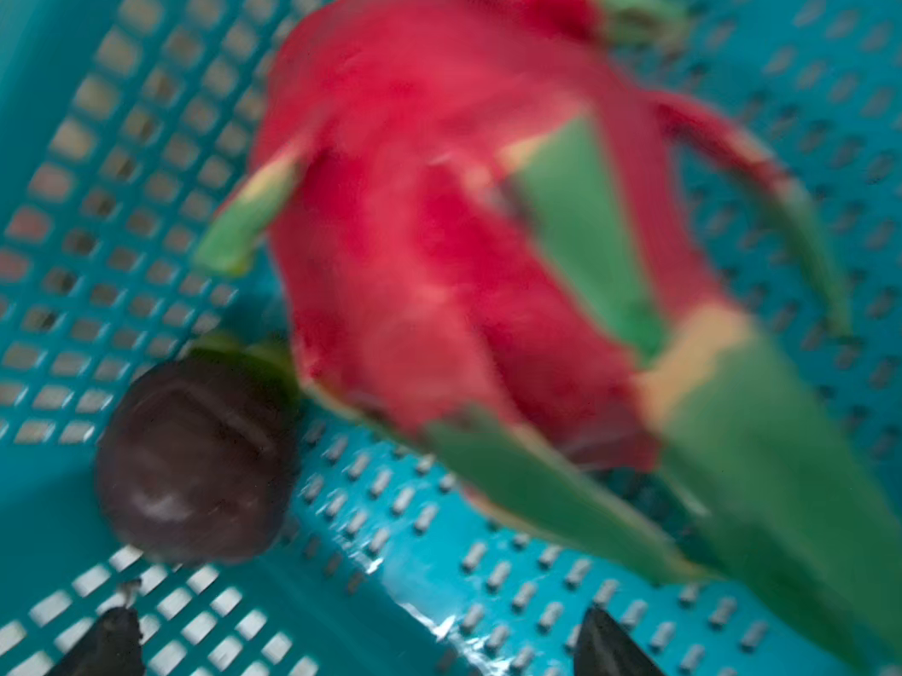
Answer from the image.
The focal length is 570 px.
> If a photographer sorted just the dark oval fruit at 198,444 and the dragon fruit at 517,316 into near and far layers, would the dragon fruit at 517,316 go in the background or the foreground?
the foreground
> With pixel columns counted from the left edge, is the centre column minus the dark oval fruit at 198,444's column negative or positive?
positive
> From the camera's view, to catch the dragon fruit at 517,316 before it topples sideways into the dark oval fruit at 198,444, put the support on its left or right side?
left
